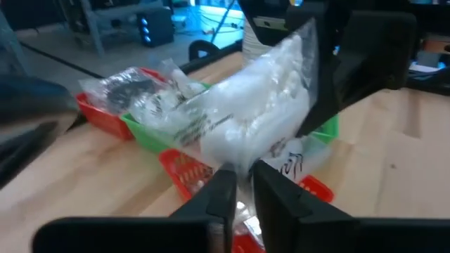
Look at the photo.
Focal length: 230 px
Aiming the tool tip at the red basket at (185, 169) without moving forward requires 6.0 cm to the left and 8.4 cm down.
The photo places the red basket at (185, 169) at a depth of 27.5 cm.
